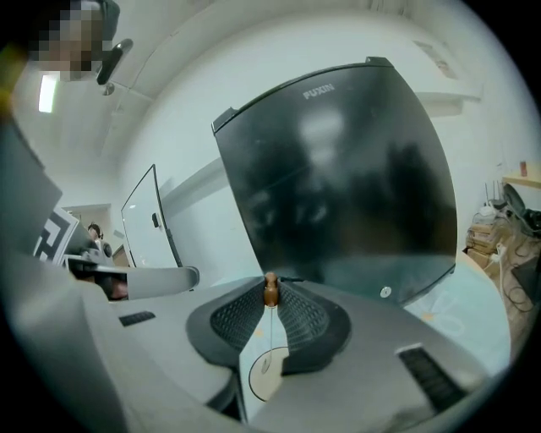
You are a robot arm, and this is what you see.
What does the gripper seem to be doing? Holding a small brown object
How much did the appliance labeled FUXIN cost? The photo doesn't show its price, so I can't tell.
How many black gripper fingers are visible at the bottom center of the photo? Two
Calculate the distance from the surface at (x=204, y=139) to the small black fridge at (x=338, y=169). 1016 millimetres
